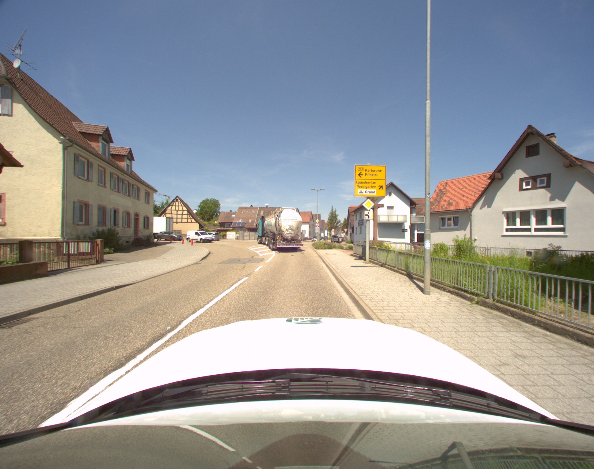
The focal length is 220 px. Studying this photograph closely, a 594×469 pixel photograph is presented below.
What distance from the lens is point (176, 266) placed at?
36.1 ft

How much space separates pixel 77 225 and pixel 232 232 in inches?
1276

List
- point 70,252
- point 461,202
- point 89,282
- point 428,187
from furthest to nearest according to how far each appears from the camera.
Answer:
point 461,202 → point 70,252 → point 89,282 → point 428,187

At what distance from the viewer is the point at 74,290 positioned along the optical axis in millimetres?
5843

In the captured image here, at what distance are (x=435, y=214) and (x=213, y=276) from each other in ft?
67.1

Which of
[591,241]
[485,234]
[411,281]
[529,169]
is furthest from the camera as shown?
[485,234]

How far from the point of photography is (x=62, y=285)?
20.7ft

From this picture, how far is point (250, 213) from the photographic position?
186 ft

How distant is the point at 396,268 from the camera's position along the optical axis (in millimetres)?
8070

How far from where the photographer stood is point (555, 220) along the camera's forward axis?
14.1 meters

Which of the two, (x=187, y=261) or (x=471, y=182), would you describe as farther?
(x=471, y=182)

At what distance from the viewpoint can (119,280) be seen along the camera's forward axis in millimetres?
7526

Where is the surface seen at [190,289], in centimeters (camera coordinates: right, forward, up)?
(-319, 640, -159)

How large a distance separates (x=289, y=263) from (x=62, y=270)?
10463 millimetres

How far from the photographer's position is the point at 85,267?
10495mm

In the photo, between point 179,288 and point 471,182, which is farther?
point 471,182

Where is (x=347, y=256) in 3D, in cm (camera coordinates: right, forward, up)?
(295, 1426, -147)

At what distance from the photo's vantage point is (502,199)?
1644cm

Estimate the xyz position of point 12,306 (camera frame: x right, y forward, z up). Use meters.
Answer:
(-5.76, 4.43, -1.45)

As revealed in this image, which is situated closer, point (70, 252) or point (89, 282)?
point (89, 282)

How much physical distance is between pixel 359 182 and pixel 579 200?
45.9 ft

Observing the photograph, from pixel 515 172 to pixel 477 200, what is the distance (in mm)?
2780

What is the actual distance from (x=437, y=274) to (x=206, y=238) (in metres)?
33.0
